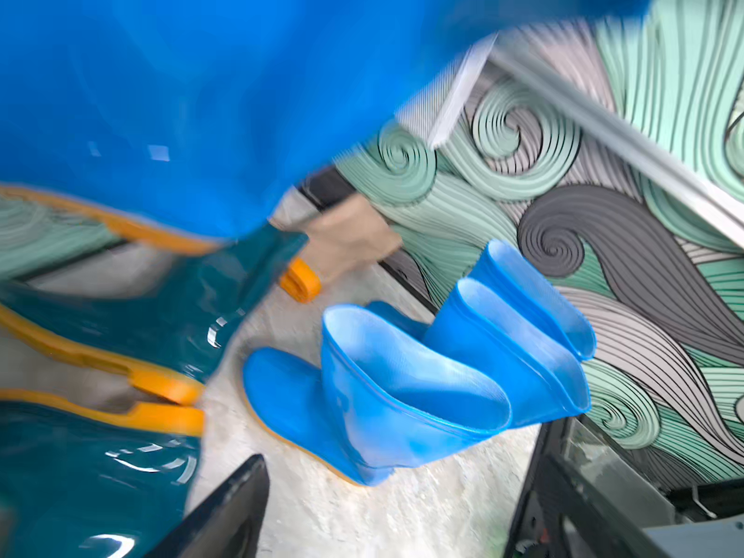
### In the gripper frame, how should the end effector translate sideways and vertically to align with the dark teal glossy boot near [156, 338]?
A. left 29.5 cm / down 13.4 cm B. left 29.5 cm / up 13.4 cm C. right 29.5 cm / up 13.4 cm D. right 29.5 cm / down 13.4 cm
A

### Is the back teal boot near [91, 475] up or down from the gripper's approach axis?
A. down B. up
A

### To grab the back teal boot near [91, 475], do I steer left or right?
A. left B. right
A

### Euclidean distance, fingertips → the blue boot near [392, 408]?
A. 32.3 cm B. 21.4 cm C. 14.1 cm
C

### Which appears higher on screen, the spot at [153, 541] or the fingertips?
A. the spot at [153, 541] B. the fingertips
B

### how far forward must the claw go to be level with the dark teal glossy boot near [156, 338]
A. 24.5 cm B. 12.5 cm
A

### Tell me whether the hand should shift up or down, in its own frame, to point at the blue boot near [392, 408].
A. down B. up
A

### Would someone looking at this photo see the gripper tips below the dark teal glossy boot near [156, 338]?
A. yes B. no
A

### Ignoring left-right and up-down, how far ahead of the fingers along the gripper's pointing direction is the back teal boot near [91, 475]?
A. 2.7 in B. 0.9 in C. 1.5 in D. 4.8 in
D

